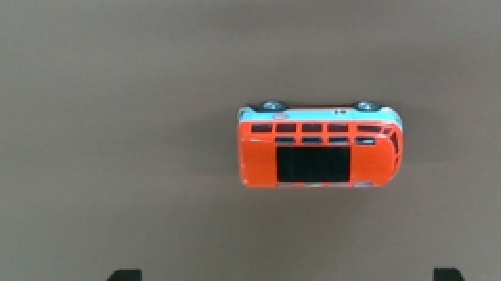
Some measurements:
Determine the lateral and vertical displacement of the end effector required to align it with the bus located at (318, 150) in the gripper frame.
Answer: 9 millimetres to the right and 6 millimetres up should do it.
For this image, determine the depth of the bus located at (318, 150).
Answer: It's about 340 millimetres away.
